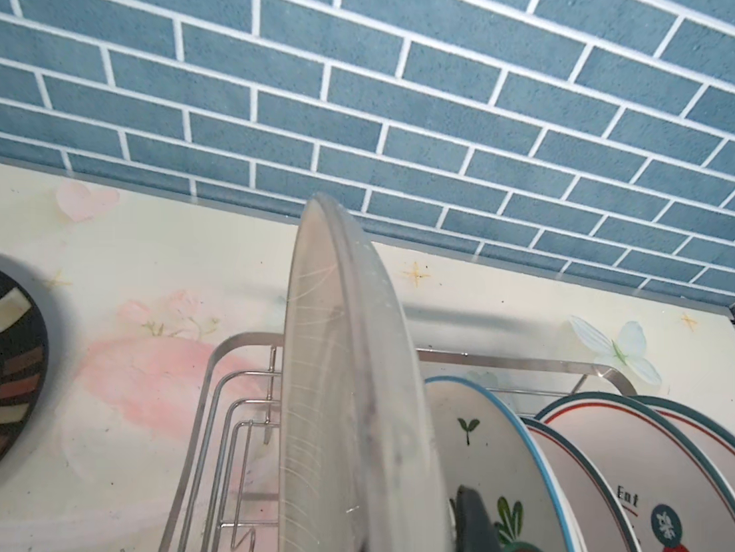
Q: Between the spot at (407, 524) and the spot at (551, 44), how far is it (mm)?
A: 406 mm.
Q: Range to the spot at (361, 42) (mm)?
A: 388 mm.
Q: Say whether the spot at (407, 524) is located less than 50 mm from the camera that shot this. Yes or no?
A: No.
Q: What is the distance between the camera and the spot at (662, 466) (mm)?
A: 228 mm.
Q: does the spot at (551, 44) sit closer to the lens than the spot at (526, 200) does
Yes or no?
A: Yes.
